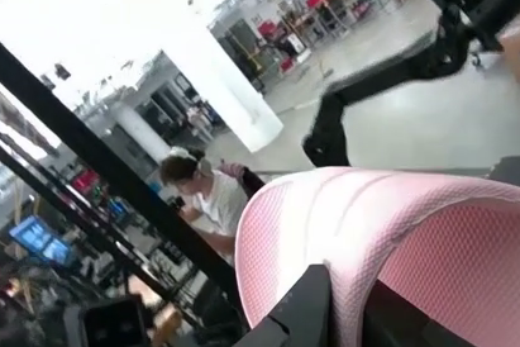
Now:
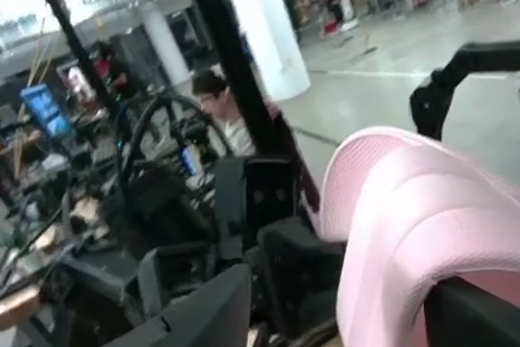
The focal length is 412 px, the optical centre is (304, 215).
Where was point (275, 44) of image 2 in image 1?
[238, 100]
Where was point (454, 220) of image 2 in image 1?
moved
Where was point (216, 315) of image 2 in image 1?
on the gripper
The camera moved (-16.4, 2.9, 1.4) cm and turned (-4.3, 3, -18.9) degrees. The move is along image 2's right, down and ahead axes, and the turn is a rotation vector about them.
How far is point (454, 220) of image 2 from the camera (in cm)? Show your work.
In image 1: it moved, so can't triangulate
Estimated depth ≈ 10.9 cm
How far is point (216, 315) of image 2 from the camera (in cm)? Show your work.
In image 1: it moves with the camera, so can't triangulate
Estimated depth ≈ 7.8 cm
